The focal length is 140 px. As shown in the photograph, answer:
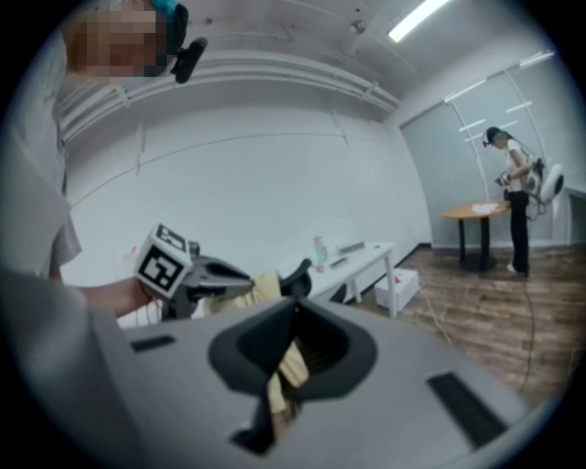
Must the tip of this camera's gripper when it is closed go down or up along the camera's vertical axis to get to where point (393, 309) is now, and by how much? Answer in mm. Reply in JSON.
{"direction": "down", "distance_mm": 687}

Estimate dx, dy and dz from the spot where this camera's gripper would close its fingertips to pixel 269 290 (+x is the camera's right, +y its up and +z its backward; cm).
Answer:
(-5.1, -7.4, -16.3)

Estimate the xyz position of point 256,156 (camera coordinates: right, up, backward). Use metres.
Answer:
(-0.399, 0.723, -1.235)

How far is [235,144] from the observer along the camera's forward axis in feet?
3.830

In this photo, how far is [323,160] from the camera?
150.3cm

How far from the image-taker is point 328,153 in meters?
1.539

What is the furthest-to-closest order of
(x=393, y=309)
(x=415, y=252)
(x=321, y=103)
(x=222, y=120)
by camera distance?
(x=415, y=252) → (x=321, y=103) → (x=222, y=120) → (x=393, y=309)

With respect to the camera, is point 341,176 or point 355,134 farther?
point 355,134

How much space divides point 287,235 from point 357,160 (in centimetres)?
143.5

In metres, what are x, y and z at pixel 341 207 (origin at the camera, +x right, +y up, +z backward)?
(0.503, 0.256, -1.540)

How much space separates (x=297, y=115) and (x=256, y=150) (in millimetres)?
794

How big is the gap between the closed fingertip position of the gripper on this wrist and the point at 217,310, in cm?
20.0

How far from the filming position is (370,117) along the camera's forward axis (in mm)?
2008

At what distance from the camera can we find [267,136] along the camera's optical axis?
1289 mm

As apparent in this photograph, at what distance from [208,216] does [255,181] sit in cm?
52.1

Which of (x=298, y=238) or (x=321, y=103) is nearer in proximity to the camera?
(x=298, y=238)

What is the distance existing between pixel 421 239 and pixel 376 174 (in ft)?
5.326

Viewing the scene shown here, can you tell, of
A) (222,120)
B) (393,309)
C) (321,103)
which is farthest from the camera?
(321,103)

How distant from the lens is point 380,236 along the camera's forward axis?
176.3 centimetres

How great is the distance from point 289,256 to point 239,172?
922 millimetres

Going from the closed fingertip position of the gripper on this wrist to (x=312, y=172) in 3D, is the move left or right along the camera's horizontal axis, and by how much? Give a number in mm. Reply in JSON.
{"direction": "right", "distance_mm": 174}

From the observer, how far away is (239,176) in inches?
45.94

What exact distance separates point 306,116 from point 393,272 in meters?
2.029

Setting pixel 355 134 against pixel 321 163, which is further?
pixel 355 134

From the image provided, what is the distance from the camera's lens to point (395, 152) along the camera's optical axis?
6.842 feet

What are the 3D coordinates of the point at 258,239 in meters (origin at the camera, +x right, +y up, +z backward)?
(-0.345, -0.088, -1.202)

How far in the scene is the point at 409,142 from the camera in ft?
6.020
